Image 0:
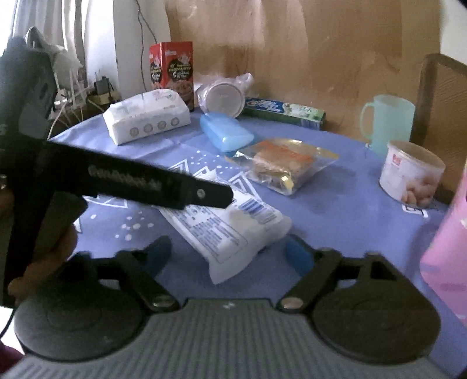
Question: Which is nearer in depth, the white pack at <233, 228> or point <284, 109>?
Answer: The white pack at <233, 228> is closer to the camera.

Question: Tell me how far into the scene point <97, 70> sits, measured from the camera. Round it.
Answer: Estimated at 0.72 m.

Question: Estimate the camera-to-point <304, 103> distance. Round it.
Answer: I'd estimate 0.46 m.

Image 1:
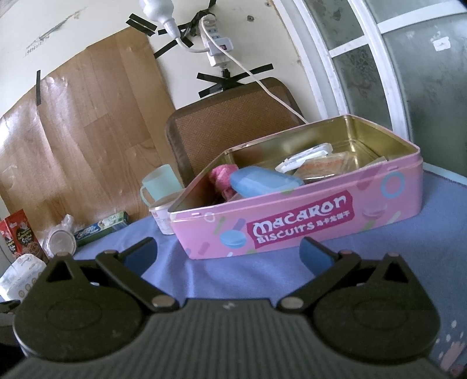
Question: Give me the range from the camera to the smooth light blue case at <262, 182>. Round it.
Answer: I'd estimate 0.27 m.

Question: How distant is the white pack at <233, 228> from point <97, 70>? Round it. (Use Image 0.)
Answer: ~0.96 m

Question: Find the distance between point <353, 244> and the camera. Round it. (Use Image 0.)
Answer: It's 0.15 m away.

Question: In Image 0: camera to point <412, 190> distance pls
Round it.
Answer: Looks like 0.17 m.

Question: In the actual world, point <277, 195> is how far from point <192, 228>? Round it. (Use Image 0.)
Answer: Approximately 0.09 m.

